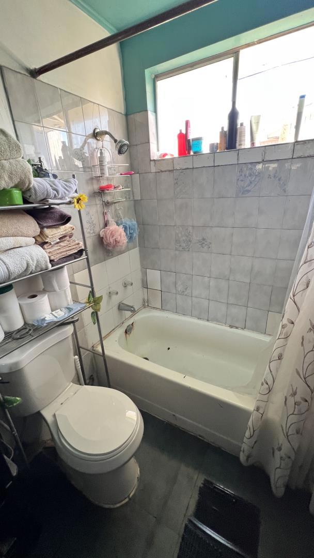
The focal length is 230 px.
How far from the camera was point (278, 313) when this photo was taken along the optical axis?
1.63 meters

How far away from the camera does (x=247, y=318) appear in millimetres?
1757

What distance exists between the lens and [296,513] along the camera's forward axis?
108 centimetres

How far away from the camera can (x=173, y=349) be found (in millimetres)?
2031

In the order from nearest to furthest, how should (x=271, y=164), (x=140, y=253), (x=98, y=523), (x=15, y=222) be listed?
(x=15, y=222) → (x=98, y=523) → (x=271, y=164) → (x=140, y=253)

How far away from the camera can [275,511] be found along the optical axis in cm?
109

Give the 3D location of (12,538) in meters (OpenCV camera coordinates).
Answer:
(-0.56, 1.01, 0.89)

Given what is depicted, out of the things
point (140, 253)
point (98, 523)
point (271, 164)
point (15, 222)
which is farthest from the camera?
point (140, 253)

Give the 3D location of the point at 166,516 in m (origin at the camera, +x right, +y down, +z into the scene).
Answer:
(0.04, 1.13, 1.09)

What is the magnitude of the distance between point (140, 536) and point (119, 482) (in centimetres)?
22

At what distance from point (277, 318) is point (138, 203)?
53.7 inches

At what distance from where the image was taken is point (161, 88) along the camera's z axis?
166cm

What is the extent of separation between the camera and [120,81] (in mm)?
1562

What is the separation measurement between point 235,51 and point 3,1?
1.20 meters

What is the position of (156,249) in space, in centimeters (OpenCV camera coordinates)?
(0, -25, 193)

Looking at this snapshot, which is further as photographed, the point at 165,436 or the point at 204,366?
the point at 204,366

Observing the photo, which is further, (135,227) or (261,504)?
(135,227)

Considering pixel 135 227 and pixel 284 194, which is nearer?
pixel 284 194

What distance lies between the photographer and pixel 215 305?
6.10 feet

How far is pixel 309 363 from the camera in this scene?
87 centimetres

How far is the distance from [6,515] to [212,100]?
2379mm

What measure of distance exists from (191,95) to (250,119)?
0.52 m

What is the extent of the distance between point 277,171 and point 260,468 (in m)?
1.69
